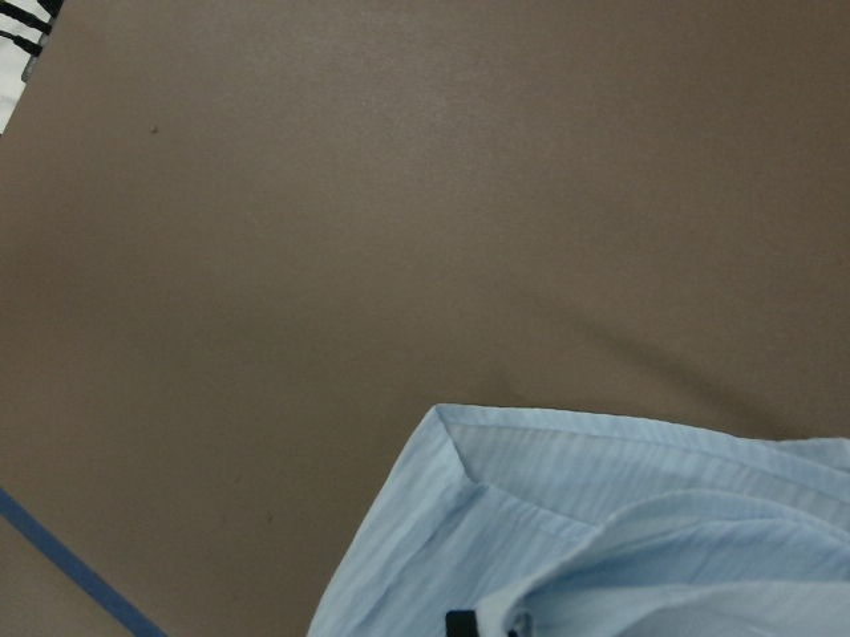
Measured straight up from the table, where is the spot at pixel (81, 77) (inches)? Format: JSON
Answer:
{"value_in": 0.0}
